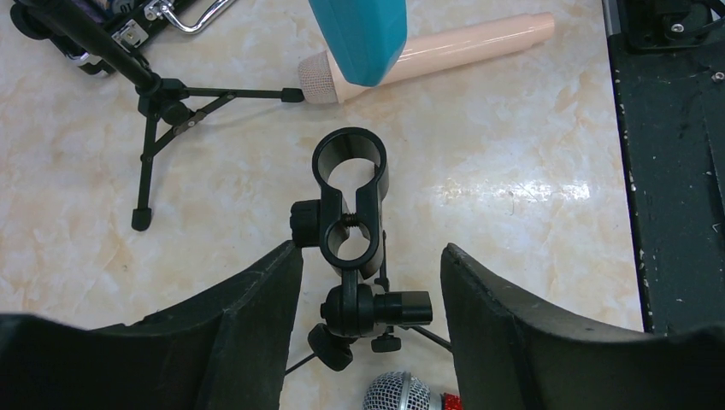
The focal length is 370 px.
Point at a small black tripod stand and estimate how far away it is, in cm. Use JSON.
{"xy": [162, 91], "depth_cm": 30.4}
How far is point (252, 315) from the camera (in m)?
0.088
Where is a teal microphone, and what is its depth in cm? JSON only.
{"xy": [363, 25], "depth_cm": 8.9}
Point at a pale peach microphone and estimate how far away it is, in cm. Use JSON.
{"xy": [456, 47], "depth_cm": 32.9}
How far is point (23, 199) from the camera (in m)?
0.371
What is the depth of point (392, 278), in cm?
30.8
